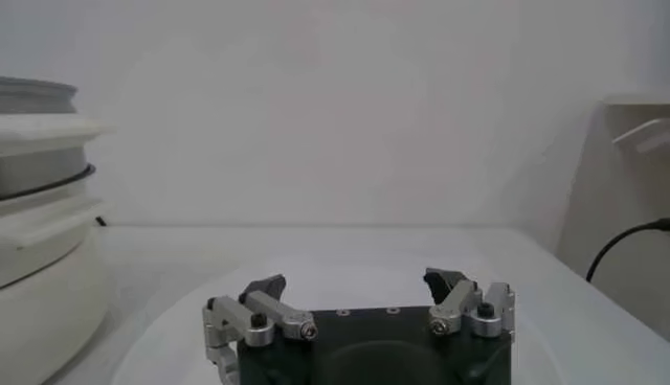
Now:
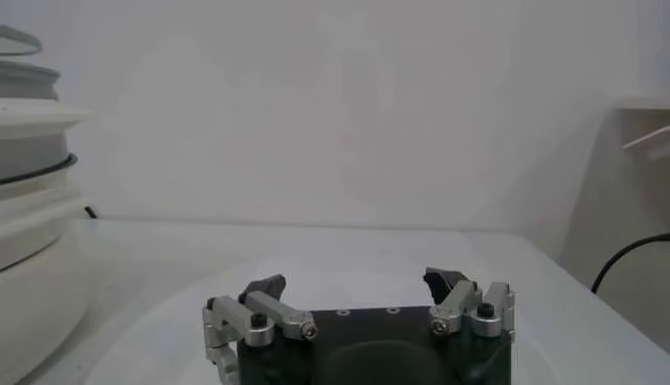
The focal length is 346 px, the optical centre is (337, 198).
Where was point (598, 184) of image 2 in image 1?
[590, 177]
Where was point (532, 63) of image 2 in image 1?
[523, 62]
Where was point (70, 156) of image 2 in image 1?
[89, 166]
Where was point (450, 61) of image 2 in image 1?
[444, 62]
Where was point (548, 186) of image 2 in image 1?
[542, 181]
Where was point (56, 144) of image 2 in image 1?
[75, 156]
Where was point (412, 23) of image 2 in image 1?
[406, 27]
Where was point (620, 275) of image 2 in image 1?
[614, 265]
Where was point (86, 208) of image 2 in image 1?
[97, 218]
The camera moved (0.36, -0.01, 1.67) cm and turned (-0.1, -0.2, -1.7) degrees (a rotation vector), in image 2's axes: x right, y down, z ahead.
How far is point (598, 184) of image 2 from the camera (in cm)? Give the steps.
Same point in image 1: (590, 177)
Lens distortion: small
With the camera's turn undone = (590, 177) rotated by (0.1, 0.2, 1.7) degrees = (592, 184)
Parallax in x = 592 − 598 = -6 px, too small to triangulate
Depth by eye ≈ 53.7 cm
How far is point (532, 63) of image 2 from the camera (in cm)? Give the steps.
Same point in image 1: (523, 62)
Lens distortion: small
With the camera's turn undone = (523, 62) rotated by (0.1, 0.2, 1.7) degrees = (529, 67)
Parallax in y = 67 − 63 = 4 px, too small to triangulate
Depth by eye ≈ 49.2 cm
